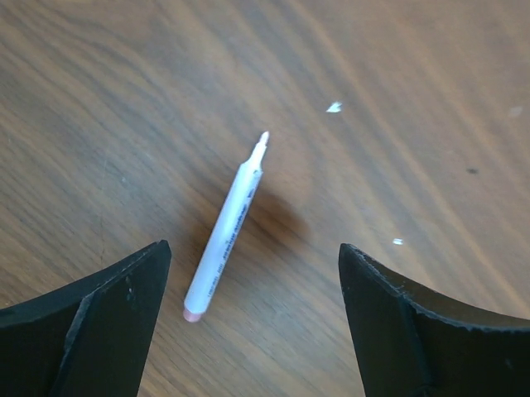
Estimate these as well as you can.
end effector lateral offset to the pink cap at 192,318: 36 millimeters left
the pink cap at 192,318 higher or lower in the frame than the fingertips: lower
